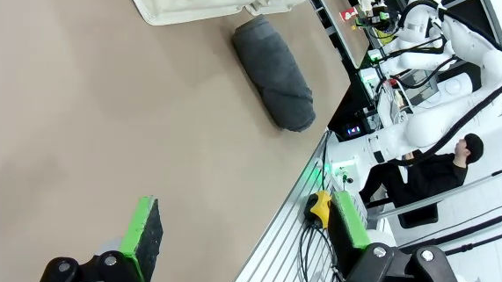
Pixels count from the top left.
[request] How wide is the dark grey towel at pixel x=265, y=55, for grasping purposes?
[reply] roughly 7.9 centimetres
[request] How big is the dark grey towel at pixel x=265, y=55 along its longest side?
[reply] roughly 20.4 centimetres
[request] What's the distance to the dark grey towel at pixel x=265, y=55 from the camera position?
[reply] roughly 51.4 centimetres
